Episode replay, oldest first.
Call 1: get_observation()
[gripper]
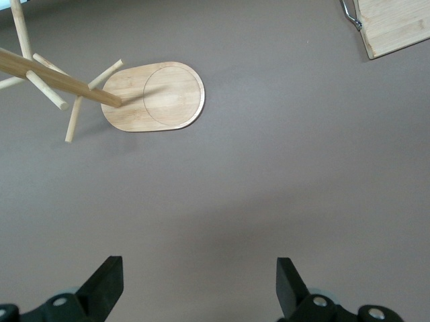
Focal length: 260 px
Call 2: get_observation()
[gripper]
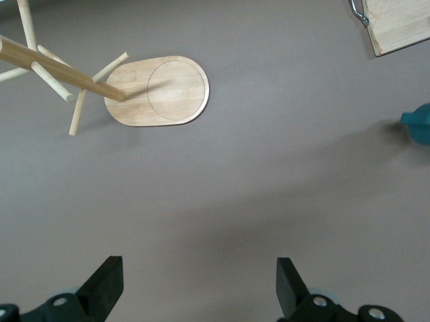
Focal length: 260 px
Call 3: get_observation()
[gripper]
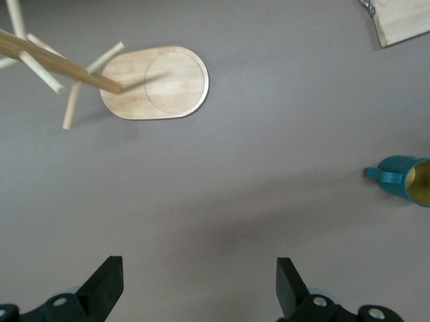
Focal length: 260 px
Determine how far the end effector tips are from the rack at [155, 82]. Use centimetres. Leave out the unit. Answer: 42.3
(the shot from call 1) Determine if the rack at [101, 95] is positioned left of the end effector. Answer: yes
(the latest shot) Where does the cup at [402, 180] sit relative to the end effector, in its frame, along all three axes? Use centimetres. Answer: 31.3 to the right; 1.3 up; 25.9 forward
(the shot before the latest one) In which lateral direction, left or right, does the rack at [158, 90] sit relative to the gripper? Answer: left
